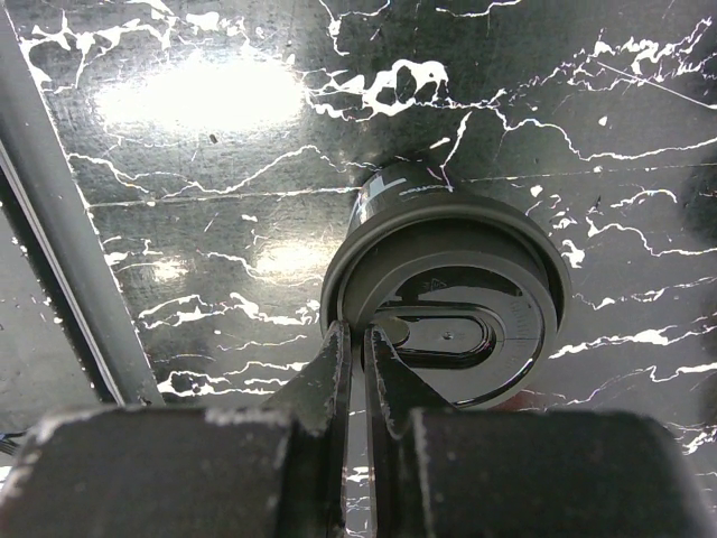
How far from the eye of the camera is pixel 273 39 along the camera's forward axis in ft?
0.69

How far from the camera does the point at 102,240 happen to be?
0.26 m

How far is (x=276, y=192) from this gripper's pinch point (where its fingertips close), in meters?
0.13

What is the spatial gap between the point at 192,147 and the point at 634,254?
27.5 centimetres

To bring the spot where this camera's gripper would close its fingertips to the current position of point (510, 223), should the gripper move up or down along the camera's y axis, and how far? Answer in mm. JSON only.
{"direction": "up", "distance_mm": 35}

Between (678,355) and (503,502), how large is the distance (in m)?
0.38

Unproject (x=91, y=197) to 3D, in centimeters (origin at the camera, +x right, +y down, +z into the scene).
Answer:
(-15.2, -4.2, 24.3)

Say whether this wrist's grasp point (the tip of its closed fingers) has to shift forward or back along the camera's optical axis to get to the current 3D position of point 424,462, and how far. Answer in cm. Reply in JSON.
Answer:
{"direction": "back", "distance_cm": 11.8}

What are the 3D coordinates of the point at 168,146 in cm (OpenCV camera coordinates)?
(-10.3, -6.8, 23.1)

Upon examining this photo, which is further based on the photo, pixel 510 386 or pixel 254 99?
pixel 254 99

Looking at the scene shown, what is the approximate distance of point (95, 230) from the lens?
252 millimetres

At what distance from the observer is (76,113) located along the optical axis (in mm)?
221

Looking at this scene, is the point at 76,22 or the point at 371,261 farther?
the point at 76,22

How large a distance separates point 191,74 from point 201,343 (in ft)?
0.56

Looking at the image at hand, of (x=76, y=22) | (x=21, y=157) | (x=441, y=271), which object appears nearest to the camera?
(x=441, y=271)

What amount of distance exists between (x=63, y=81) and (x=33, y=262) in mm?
113

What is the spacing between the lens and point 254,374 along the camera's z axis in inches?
12.33

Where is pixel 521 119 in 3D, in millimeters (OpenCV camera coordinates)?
(85, -83, 234)

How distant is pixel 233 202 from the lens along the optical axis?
24.8cm

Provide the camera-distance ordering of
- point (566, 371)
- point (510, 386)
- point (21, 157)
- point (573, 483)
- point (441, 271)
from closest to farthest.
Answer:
point (573, 483)
point (441, 271)
point (510, 386)
point (21, 157)
point (566, 371)

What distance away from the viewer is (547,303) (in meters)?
0.14

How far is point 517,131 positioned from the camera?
0.24 metres

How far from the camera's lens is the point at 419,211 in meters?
0.13

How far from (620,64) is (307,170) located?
0.17 m

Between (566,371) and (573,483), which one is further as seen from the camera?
(566,371)

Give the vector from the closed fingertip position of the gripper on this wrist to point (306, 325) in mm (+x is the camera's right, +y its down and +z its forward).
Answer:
(-36, 15, 144)

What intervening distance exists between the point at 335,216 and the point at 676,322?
254 mm
